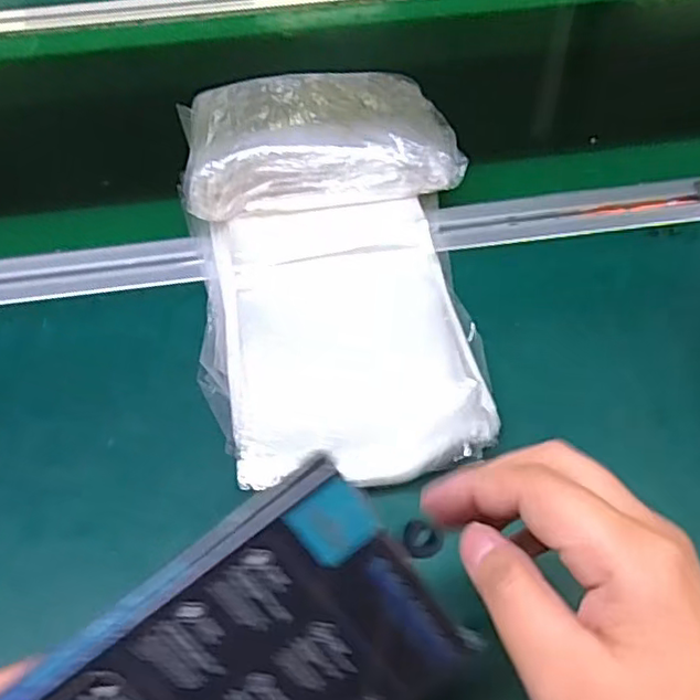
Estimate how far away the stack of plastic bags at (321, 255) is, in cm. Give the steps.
Opposite edges: (360, 72), (360, 487)
True size ~ 25.0 cm
Apparent size = 487 - 72 = 415 px
Focal length ~ 700 px
Distance = focal length * true size / apparent size = 700 * 25.0 / 415 = 42.2 cm
